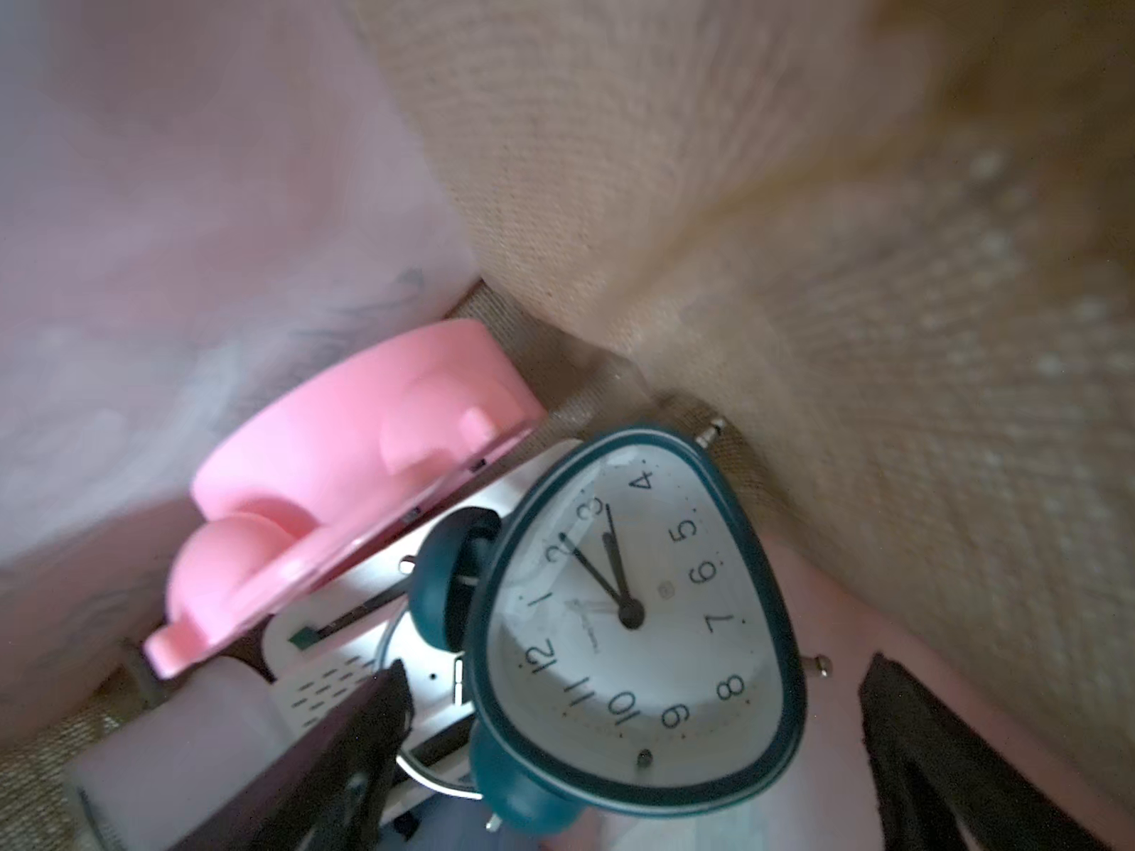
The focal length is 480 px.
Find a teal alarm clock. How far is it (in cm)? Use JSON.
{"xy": [607, 604], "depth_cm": 11.7}
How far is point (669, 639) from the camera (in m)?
0.116
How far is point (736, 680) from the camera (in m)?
0.111
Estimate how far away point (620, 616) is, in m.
0.117
